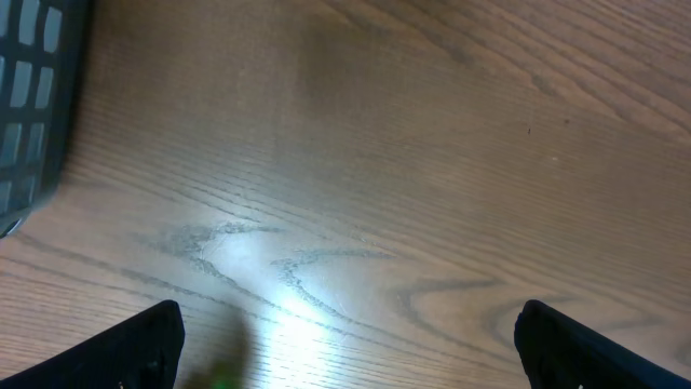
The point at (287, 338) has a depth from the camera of 13 inches.
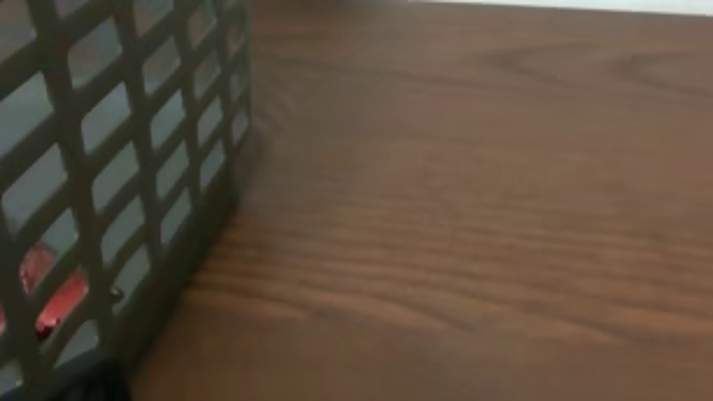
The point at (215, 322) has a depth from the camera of 13 inches.
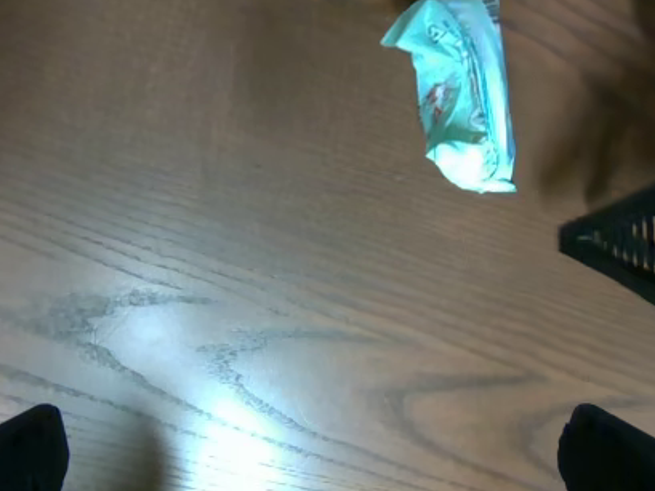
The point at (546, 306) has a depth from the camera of 13 inches.
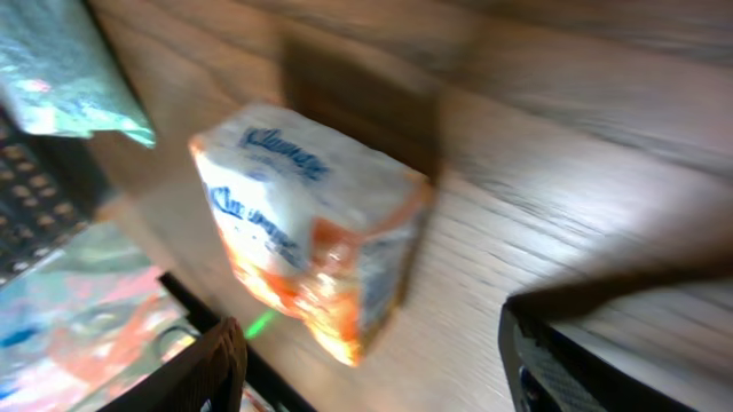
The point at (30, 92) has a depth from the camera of 6 inches.
